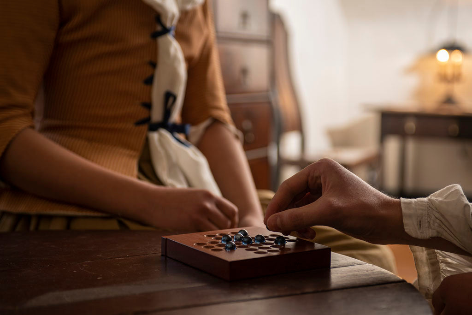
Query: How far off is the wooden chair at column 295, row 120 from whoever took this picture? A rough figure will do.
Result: Around 3.8m
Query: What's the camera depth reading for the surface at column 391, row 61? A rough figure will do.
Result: Around 4.8m
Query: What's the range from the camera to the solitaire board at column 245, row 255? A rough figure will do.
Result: Around 1.1m
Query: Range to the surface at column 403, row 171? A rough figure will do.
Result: Around 4.7m
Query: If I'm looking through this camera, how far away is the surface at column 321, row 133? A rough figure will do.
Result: Around 4.7m
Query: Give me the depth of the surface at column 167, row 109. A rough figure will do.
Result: Around 1.6m
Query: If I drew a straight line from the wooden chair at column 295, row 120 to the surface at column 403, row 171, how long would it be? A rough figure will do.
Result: Around 1.2m
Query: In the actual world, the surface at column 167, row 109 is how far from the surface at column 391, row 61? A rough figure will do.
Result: Around 3.4m
